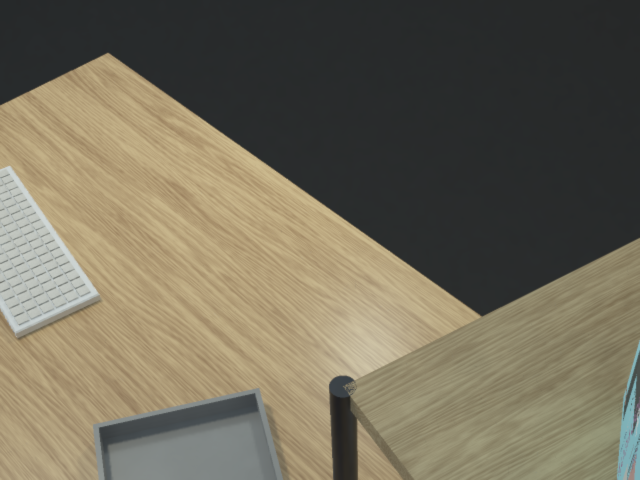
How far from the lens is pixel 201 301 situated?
1.50m

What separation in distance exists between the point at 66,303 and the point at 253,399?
333 mm

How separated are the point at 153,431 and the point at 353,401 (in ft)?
2.19

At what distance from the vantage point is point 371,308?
1.48 m

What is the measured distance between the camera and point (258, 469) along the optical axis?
1.28 metres

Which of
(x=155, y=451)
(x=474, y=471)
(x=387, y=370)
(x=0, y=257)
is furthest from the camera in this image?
(x=0, y=257)

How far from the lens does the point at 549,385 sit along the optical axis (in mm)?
724

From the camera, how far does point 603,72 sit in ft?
10.81

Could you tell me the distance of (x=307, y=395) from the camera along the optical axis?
136.8cm

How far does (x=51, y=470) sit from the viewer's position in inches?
51.08

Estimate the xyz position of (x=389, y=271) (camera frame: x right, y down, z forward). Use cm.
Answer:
(10.4, 4.7, 152.6)

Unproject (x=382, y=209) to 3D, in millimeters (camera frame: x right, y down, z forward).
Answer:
(175, -85, 2868)

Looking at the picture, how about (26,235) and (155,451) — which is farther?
(26,235)

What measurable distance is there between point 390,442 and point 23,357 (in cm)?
87.1

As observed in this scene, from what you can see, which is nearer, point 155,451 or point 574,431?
point 574,431

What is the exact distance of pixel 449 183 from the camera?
115.61 inches

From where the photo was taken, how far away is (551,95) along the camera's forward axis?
126.67 inches

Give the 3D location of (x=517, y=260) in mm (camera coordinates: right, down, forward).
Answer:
(522, 54, 2708)

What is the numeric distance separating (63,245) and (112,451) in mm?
390

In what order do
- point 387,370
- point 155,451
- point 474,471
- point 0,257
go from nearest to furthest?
1. point 474,471
2. point 387,370
3. point 155,451
4. point 0,257

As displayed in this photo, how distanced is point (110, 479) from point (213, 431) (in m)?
0.14

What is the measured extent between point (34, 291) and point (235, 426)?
388 mm

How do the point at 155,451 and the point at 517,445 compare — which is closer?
the point at 517,445
